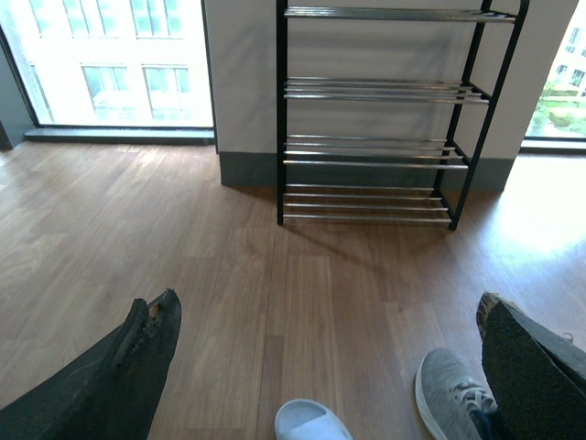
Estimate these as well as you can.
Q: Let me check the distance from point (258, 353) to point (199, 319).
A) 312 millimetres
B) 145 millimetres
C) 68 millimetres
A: B
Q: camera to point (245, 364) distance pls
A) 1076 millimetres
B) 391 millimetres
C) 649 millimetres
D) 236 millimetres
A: C
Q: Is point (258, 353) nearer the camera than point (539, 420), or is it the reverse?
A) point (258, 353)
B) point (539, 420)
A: B
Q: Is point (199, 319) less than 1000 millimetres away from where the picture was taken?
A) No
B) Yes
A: B
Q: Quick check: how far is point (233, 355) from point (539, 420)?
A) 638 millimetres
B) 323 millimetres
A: A
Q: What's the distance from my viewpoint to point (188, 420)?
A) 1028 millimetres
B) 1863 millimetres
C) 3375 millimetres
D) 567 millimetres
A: D
